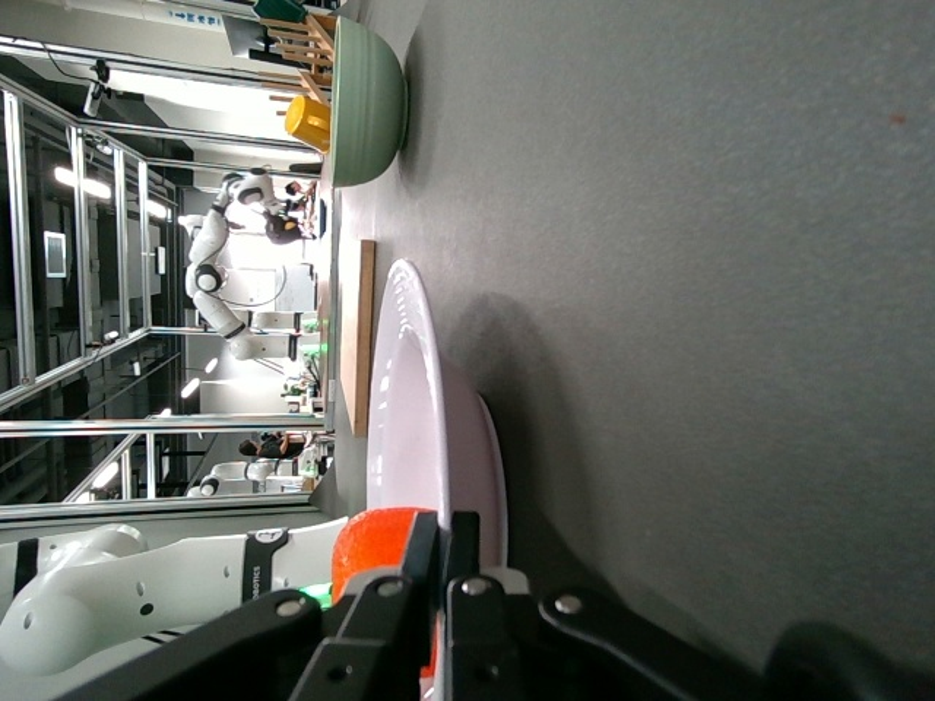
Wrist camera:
[request] To place the yellow mug at the plate @ column 449, row 463, which direction across the image would it travel, left or right?
(a) left (b) right
[reply] b
[request] Image-space vertical direction needed to move the plate @ column 449, row 463 onto the pale green bowl @ column 368, row 91: up or down?
(a) up (b) down
[reply] a
[request] The yellow mug stays where it is. Does the plate @ column 449, row 463 need to move up or down in the image to get there?
(a) up (b) down
[reply] a
[request] Seen from the camera, does the plate @ column 449, row 463 have to move closer or farther to get over to the pale green bowl @ column 368, row 91?
(a) closer (b) farther
[reply] b
[request] If the yellow mug stays put, does the pale green bowl @ column 368, row 91 need a nudge closer to the camera or farther from the camera to meet it?
(a) farther (b) closer
[reply] a
